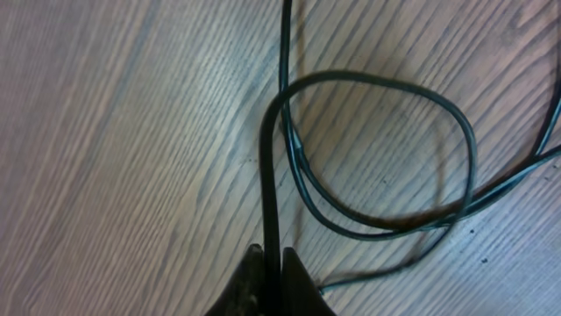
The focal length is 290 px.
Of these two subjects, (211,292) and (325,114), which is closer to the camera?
(325,114)

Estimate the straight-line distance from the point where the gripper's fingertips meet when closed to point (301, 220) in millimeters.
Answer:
121

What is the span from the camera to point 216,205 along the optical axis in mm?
218

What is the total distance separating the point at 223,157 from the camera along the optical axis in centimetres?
20.8

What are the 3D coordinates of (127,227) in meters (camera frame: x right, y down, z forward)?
(-0.123, 0.058, 0.231)

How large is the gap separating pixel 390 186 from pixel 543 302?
147mm

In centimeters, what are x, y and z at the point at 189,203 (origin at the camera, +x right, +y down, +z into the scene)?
(-6.8, 3.6, 22.0)

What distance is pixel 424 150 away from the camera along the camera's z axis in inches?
7.61

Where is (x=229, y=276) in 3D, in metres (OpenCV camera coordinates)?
(-0.040, 0.098, 0.232)

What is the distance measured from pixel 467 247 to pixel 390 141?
0.328ft

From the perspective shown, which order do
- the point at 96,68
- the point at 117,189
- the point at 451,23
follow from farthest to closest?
the point at 117,189
the point at 96,68
the point at 451,23

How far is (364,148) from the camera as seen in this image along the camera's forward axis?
0.197 m

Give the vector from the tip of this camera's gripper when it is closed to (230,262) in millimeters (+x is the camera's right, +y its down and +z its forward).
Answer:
(-39, 51, 134)

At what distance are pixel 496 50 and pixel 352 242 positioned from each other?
0.518 ft

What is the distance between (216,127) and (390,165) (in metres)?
0.125

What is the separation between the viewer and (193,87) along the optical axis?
7.81 inches

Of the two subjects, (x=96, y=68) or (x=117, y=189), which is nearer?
(x=96, y=68)

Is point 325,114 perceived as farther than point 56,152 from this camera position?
No

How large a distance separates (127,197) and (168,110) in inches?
3.14

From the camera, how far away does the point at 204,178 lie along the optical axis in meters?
0.214

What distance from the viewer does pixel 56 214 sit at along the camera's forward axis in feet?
0.771

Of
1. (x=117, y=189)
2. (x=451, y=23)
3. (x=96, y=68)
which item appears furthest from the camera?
(x=117, y=189)

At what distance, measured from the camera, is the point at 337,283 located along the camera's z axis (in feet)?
0.735

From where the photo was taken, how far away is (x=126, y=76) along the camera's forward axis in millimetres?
201

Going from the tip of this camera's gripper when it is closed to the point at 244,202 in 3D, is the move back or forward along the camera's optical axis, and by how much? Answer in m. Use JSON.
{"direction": "forward", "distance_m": 0.120}

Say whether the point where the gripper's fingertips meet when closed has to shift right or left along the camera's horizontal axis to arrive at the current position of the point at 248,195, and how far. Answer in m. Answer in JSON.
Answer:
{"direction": "left", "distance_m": 0.022}

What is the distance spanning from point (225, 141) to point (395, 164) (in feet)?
0.397
